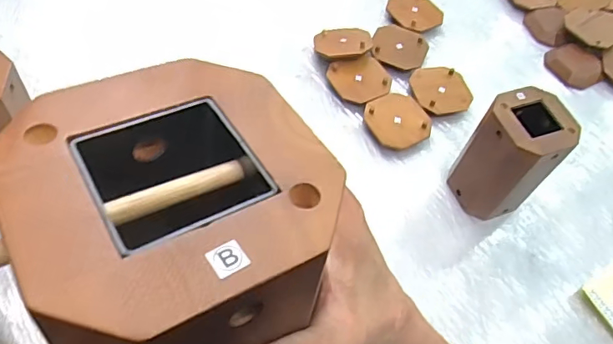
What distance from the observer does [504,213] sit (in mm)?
734

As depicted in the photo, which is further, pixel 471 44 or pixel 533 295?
pixel 471 44

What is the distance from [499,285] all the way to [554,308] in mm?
73

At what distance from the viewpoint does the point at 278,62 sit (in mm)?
867

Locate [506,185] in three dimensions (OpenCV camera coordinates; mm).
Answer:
(256, 18, 641)

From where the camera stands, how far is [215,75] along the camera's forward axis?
185mm

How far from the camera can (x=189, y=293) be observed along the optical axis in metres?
0.13

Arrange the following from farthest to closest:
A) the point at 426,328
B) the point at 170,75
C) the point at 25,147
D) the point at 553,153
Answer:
the point at 553,153 > the point at 426,328 > the point at 170,75 > the point at 25,147

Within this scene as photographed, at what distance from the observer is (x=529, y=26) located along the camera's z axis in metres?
1.00

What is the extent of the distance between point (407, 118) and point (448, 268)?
244 millimetres

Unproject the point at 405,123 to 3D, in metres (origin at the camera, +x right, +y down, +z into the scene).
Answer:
(0.156, -0.076, 0.789)

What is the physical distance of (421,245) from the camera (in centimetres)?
71.3

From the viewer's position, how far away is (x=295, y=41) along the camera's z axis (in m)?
0.91

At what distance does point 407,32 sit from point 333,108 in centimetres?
22.0

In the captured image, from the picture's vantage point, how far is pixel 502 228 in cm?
73.3

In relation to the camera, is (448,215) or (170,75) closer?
(170,75)

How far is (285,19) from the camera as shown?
935 millimetres

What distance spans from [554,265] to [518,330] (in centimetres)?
12.1

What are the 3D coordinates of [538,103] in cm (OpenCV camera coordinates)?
(29.9, -8.9, 64.5)

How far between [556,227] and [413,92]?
30.9cm

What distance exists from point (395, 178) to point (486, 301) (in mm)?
216

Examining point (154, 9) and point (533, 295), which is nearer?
point (533, 295)

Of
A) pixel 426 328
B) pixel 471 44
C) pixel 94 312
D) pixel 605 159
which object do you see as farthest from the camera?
pixel 471 44
